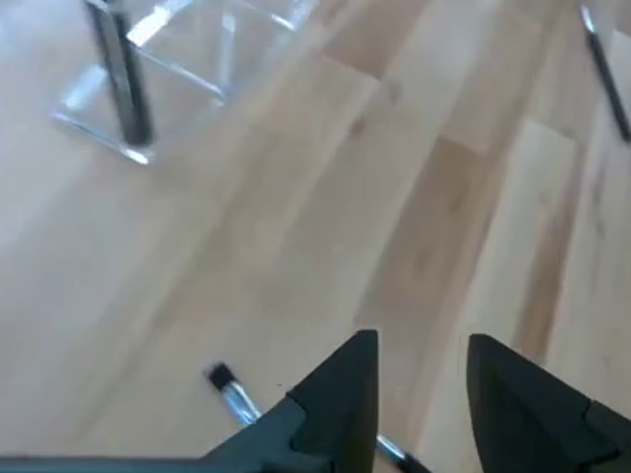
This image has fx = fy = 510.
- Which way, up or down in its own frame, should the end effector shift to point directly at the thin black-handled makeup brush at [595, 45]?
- up
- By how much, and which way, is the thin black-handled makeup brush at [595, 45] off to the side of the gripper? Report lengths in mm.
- 142 millimeters right
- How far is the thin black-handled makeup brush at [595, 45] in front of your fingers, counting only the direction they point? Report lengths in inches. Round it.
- 12 inches
